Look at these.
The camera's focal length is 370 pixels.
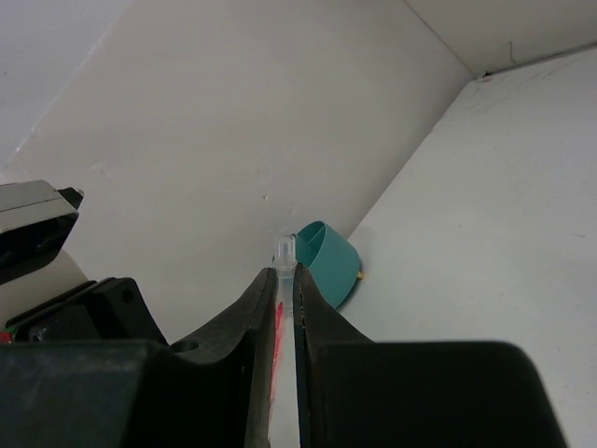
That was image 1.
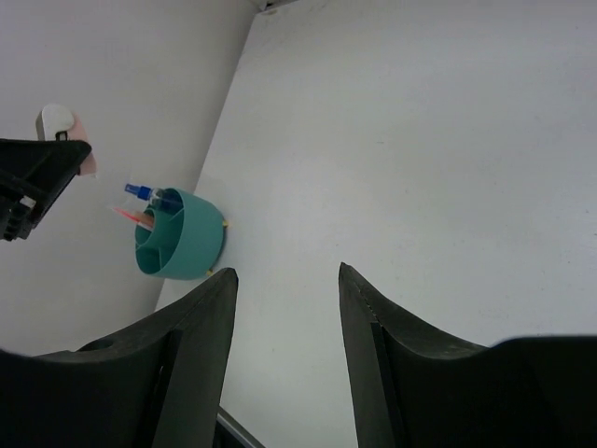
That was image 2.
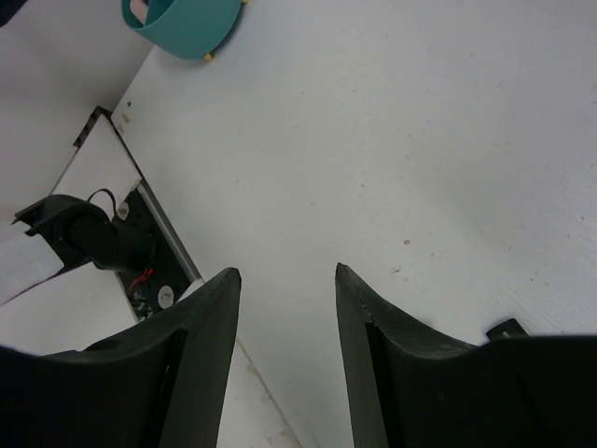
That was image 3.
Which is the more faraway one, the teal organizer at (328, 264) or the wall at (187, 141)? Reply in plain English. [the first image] The wall sits farther back.
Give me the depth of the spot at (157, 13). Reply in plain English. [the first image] The camera is 0.611 m from the spot at (157, 13).
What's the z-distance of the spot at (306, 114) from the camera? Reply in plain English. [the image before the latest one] Looks like 0.582 m.
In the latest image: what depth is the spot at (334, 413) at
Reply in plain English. 0.336 m from the camera.
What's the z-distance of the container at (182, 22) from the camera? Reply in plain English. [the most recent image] 0.433 m or so.
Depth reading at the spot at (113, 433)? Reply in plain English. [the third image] 0.057 m.
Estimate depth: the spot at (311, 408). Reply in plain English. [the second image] Depth: 0.445 m.
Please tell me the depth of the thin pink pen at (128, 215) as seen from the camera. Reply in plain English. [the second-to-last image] Its depth is about 0.587 m.
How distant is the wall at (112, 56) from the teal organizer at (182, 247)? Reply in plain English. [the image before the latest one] 0.362 m
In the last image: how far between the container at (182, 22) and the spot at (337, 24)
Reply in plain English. The distance is about 0.184 m.
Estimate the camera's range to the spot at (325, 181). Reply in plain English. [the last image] Roughly 0.380 m.
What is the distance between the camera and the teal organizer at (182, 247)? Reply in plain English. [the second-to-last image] Around 0.555 m.
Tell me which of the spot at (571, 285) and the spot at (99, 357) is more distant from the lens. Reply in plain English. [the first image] The spot at (571, 285) is further.
